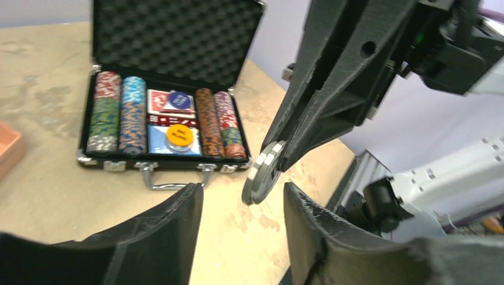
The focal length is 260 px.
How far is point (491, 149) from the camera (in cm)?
37.1
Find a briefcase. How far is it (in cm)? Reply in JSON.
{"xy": [161, 121], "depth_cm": 48.6}
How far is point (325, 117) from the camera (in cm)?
16.1
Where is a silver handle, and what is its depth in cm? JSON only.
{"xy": [145, 166], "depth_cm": 41.4}
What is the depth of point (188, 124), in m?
0.51
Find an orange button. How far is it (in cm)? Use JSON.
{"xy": [179, 133], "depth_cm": 47.4}
